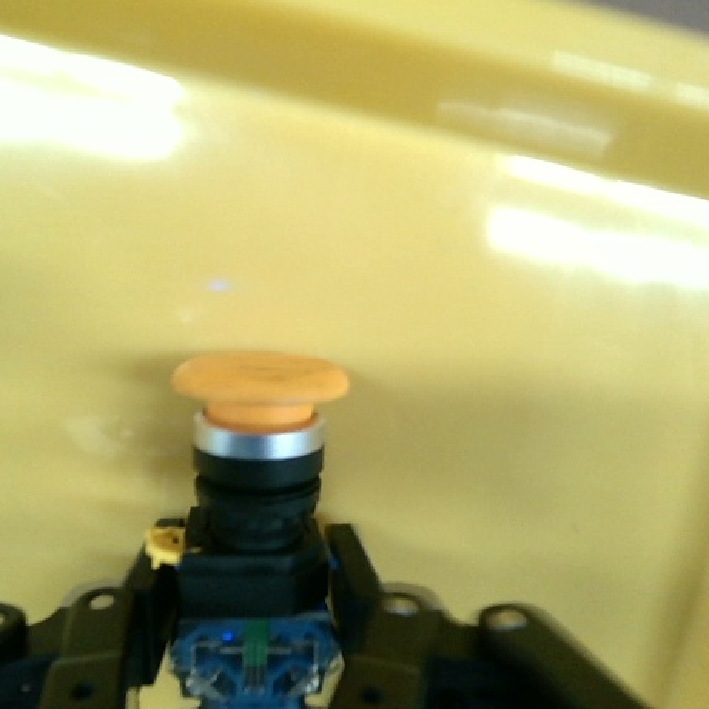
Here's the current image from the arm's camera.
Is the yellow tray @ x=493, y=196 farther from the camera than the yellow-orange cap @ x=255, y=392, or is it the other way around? the yellow tray
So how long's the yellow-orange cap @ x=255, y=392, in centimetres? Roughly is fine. 4 cm
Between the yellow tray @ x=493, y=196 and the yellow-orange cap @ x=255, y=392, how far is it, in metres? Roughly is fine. 0.08 m
